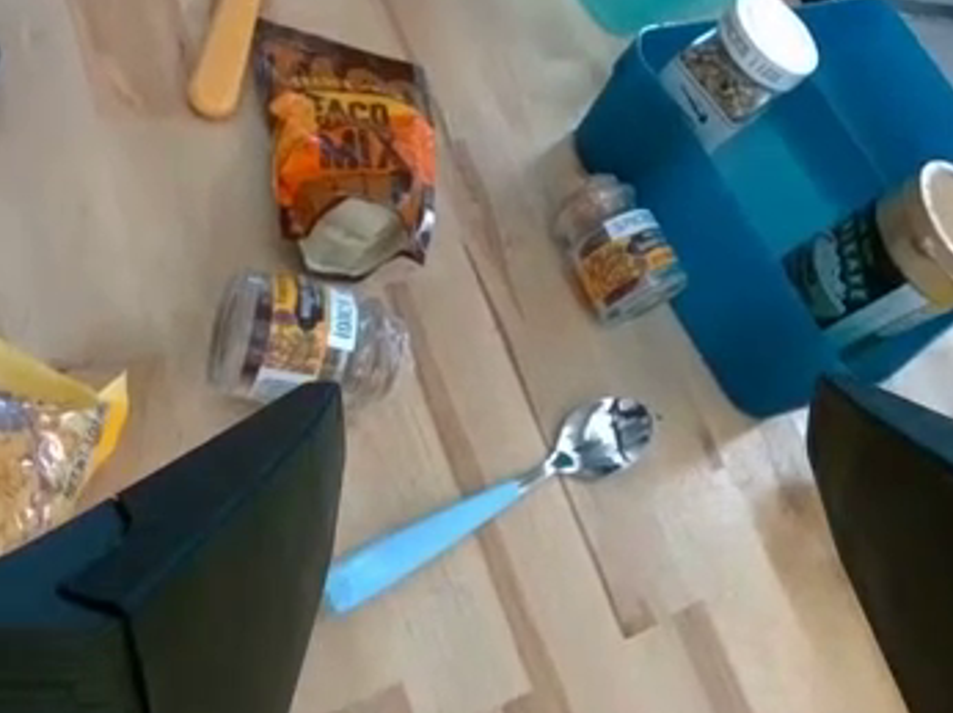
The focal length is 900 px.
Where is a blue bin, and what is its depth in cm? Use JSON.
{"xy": [844, 139], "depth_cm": 58.2}
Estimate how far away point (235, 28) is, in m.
0.364
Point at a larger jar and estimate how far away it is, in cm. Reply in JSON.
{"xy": [301, 331], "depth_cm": 27.8}
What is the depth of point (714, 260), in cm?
39.4
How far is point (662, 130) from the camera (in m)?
0.394
